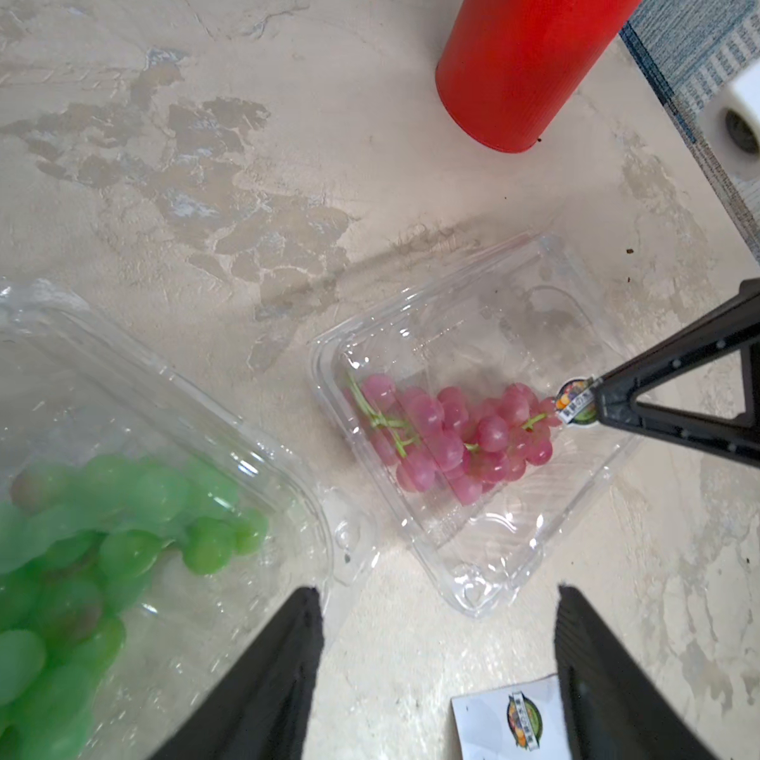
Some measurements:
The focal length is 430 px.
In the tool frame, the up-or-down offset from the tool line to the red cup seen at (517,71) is 128 mm up.
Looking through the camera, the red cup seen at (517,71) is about 307 mm away.
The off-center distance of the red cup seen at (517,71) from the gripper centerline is 56 mm to the right.
